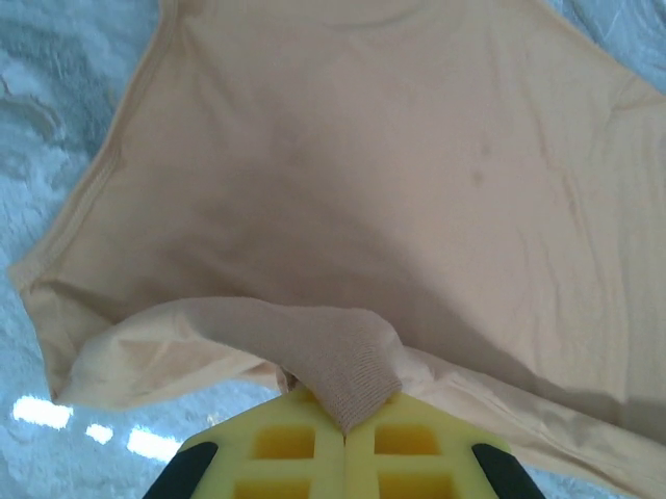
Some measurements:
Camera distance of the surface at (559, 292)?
33.6 cm
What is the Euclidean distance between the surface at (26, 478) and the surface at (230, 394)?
11.8 cm
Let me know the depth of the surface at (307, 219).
26.7 cm
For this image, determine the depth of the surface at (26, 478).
22.9 cm
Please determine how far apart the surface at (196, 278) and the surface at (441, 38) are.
23.3 cm
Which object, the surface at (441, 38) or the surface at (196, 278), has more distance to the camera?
the surface at (441, 38)
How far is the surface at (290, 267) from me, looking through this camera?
26.6 cm
